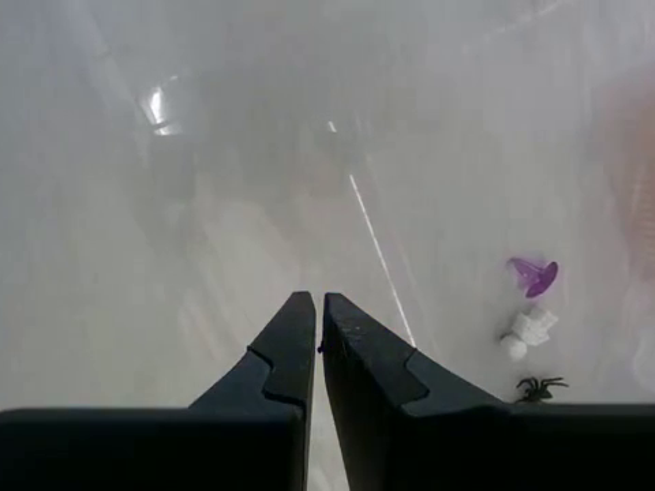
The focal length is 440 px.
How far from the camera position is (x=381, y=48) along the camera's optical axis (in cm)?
21.1

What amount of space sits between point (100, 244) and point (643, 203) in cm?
29.4

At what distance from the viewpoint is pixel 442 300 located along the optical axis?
10.14 inches

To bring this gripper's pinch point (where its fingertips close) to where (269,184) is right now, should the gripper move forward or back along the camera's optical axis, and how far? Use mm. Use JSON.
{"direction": "forward", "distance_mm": 109}

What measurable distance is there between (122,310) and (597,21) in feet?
0.911

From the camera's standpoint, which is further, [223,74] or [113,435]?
[223,74]

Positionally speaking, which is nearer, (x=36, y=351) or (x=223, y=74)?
(x=223, y=74)

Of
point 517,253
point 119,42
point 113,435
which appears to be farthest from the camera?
point 517,253

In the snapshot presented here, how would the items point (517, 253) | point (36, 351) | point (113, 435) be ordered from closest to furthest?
point (113, 435) < point (36, 351) < point (517, 253)

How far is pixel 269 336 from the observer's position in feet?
0.265

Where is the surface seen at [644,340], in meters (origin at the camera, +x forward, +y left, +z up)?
(0.295, -0.196, -0.059)

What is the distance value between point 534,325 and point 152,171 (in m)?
0.228

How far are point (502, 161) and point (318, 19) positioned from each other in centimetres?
11.8

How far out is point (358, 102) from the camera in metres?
0.216

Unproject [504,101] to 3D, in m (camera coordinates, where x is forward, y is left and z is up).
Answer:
(0.230, -0.088, 0.072)

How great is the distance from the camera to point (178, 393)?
24.4 cm

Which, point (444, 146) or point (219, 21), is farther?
point (444, 146)

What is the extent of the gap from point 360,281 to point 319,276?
2.3 cm

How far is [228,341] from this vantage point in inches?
9.45

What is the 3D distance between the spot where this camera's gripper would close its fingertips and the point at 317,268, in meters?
0.127

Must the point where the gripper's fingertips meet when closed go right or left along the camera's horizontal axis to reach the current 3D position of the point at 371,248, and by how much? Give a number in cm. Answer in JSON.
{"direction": "right", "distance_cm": 2.3}

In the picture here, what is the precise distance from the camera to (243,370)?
67 millimetres

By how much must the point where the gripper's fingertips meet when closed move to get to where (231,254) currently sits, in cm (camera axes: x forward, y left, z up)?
(11.6, 4.9, 1.3)

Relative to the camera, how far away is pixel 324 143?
21.8 centimetres

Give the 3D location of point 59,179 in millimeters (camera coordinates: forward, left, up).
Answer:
(198, 127, 31)

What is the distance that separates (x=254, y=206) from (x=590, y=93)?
180 millimetres

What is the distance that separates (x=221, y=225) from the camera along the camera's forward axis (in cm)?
22.0
